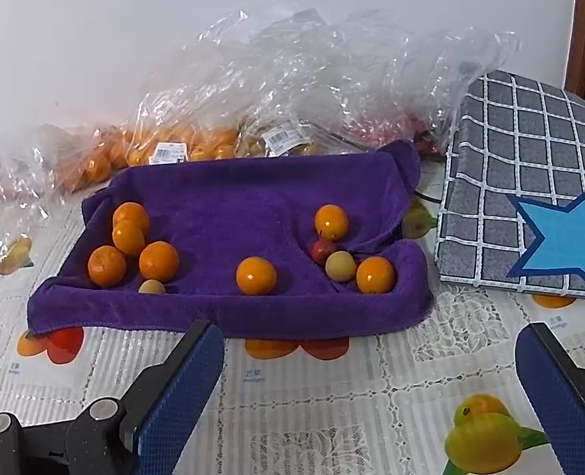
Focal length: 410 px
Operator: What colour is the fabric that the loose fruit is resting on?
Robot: Purple
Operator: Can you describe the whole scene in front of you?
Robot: Several orange fruits, a small red one and a couple of small tan ones lie on a purple cloth with raised edges, on a table covering printed with fruit. Behind it are clear plastic bags, some holding more fruit, and to the right is a grey checked fabric item with a blue star shape. Two dark gripper fingers reach in from the bottom and right edges of the view.
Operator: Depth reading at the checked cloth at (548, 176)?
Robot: 376 mm.
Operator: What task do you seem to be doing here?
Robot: Picking up or sorting fruit
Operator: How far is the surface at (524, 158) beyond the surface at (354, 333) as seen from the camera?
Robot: 89 mm.
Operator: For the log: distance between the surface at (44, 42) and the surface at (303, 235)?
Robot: 544 mm.
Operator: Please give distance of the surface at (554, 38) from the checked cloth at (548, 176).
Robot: 327 mm.
